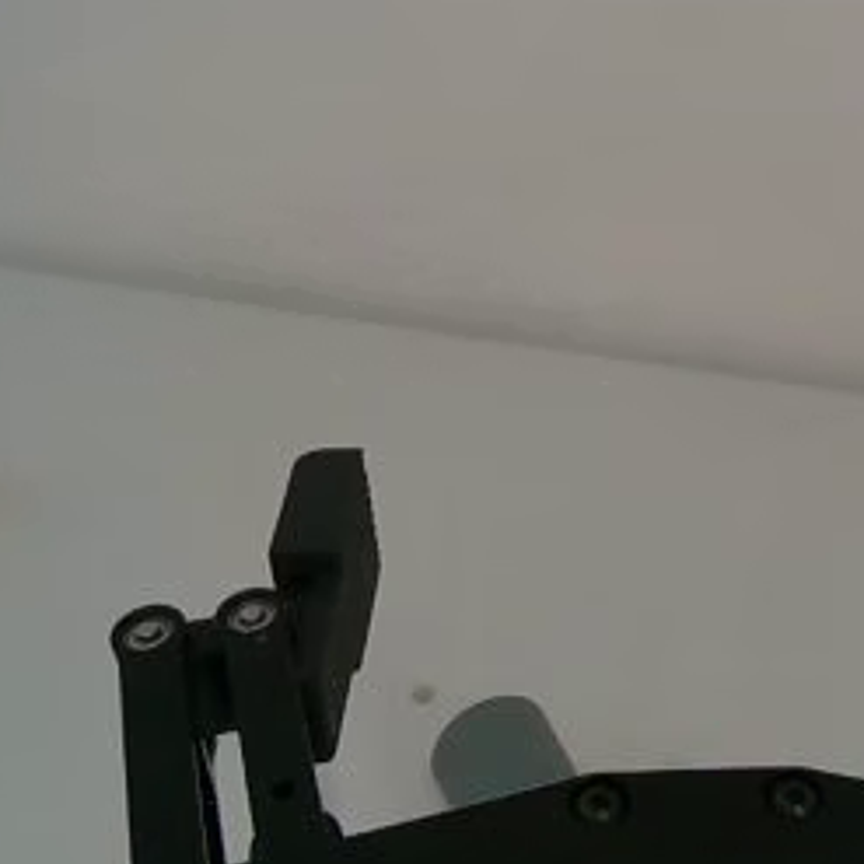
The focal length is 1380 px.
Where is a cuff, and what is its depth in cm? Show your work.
Pixel: (498, 743)
Edge pixels: (432, 766), (552, 730)
Size in pixels = sqrt((552 - 432)^2 + (766 - 730)^2) = 125 px
Physical size ≈ 3.0 cm
Distance from the camera = focal length * physical size / size in pixels = 1380 * 3.0 / 125 = 33.1 cm
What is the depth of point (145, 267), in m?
0.53
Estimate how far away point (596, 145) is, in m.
0.46
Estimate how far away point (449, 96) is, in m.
0.46
